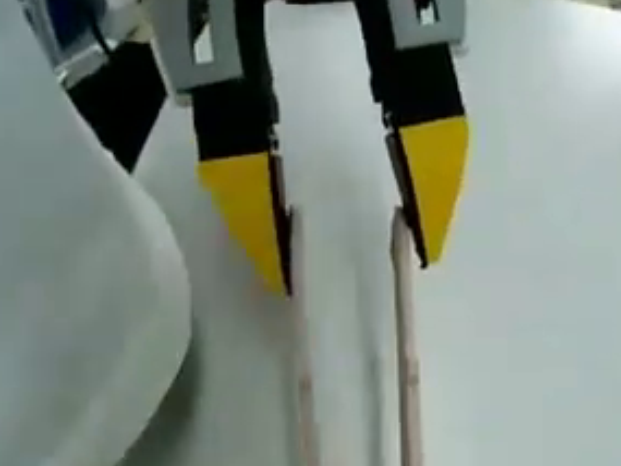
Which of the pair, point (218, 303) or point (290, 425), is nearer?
point (290, 425)

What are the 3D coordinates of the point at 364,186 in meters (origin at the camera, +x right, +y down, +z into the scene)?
(0.028, -0.025, 0.241)

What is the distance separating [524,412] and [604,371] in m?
0.043

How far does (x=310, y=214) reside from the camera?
22.9 cm

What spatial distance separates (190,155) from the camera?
0.918 feet

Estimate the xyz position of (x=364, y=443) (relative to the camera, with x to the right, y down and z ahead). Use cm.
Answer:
(1.8, 7.1, 14.5)

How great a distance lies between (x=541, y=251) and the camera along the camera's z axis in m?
0.199

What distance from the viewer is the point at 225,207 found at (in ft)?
0.439

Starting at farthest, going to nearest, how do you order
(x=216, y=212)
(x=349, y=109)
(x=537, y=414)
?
(x=349, y=109) → (x=216, y=212) → (x=537, y=414)

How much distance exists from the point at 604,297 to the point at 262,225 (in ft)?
0.508

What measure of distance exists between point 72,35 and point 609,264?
299.9 centimetres

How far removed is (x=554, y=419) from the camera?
0.464 ft

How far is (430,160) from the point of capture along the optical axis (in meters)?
0.129

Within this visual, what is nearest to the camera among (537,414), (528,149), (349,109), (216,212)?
(537,414)

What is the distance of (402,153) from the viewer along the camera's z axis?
0.431 ft

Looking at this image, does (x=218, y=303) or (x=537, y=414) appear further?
(x=218, y=303)

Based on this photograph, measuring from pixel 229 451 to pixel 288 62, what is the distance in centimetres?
30.9

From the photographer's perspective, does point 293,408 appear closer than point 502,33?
Yes

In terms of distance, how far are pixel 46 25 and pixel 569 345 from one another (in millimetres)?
2187

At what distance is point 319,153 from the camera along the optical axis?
26.6 cm

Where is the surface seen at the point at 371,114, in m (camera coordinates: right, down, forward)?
(0.037, -0.078, 0.293)

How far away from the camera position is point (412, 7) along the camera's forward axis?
12.0 cm

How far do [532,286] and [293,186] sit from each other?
0.131 m
